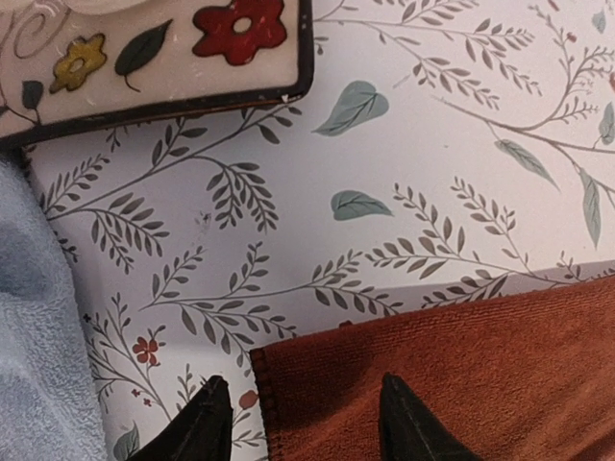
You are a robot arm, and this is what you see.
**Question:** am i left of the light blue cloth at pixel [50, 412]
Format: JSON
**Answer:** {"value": false}

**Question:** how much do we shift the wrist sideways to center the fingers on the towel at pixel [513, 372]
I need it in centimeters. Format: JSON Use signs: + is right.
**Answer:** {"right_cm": 9}

